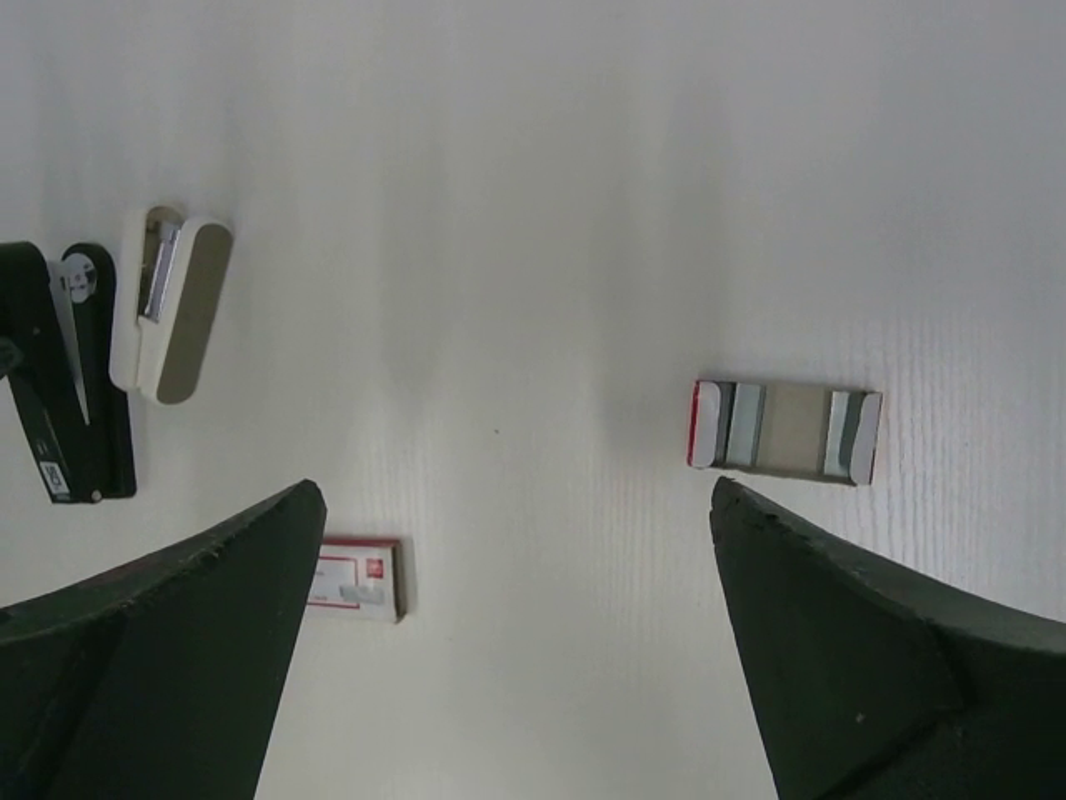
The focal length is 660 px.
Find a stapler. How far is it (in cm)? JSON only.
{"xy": [175, 257], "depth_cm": 33.6}
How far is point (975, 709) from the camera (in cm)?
6.3
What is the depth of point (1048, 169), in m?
0.241
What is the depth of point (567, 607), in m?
0.313
